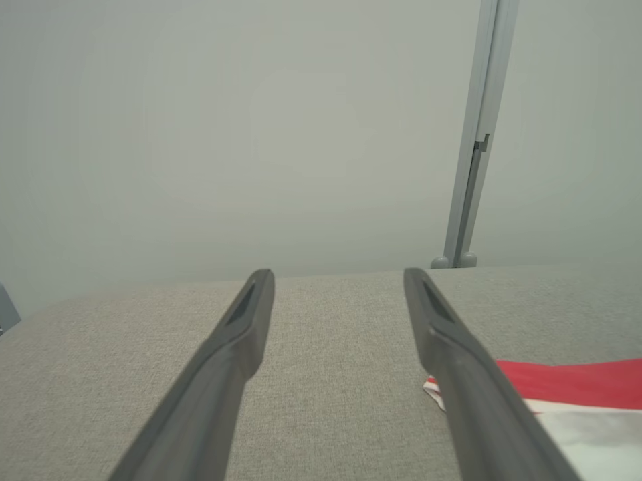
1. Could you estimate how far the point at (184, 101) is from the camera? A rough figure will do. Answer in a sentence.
The point at (184, 101) is at a depth of 58 centimeters.
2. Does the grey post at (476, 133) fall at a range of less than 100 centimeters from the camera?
Yep
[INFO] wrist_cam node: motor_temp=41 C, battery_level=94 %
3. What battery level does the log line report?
The log line reports a battery level of 94 %.
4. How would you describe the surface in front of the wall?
It is a grey surface with a fine, fabric-like texture.
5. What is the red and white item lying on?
It is lying on the grey, textured surface.
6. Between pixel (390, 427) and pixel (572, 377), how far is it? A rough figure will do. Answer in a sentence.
Pixel (572, 377) and pixel (390, 427) sit about 14 centimeters from each other.
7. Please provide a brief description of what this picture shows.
The picture shows two grey gripper fingers extending over a grey, fabric-like surface, with a red and white cloth-like item on the right and a pale wall with a metallic post behind.
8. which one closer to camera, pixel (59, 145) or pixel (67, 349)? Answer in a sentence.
In the comparison between pixel (59, 145) and pixel (67, 349), the closer to the camera is pixel (67, 349).
